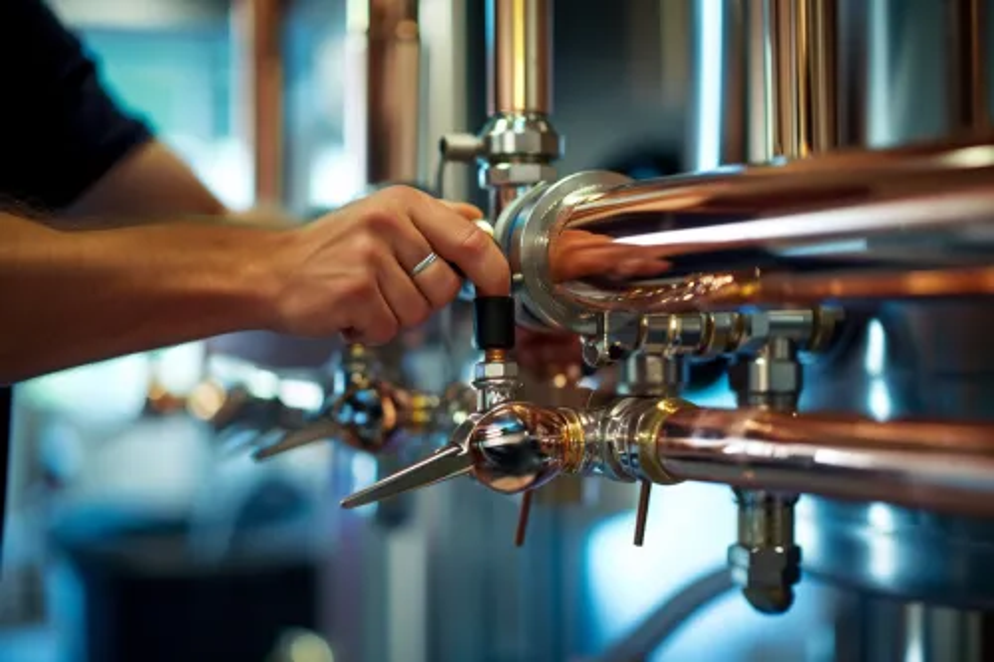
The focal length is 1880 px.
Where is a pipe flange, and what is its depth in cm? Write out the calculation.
Pixel: (533, 245)
Edges: (539, 319), (557, 181)
Apparent size = sqrt((557 - 539)**2 + (319 - 181)**2) = 139 px
True size ~ 6.4 cm
Distance from the camera = focal length * true size / apparent size = 1880 * 6.4 / 139 = 86.6 cm
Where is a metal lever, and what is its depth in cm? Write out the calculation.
Pixel: (416, 476)
Edges: (342, 505), (470, 456)
Apparent size = sqrt((470 - 342)**2 + (505 - 456)**2) = 137 px
True size ~ 6.2 cm
Distance from the camera = focal length * true size / apparent size = 1880 * 6.2 / 137 = 85.1 cm
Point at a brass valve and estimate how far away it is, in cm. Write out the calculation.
Pixel: (362, 412)
Edges: (255, 454), (436, 398)
Apparent size = sqrt((436 - 255)**2 + (454 - 398)**2) = 189 px
True size ~ 11.0 cm
Distance from the camera = focal length * true size / apparent size = 1880 * 11.0 / 189 = 109.4 cm
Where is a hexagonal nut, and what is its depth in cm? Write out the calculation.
Pixel: (515, 173)
Edges: (480, 177), (555, 171)
Apparent size = sqrt((555 - 480)**2 + (177 - 171)**2) = 75 px
True size ~ 3.8 cm
Distance from the camera = focal length * true size / apparent size = 1880 * 3.8 / 75 = 95.3 cm
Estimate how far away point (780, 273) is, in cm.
77.4
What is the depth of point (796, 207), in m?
0.752
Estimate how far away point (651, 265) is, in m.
0.813
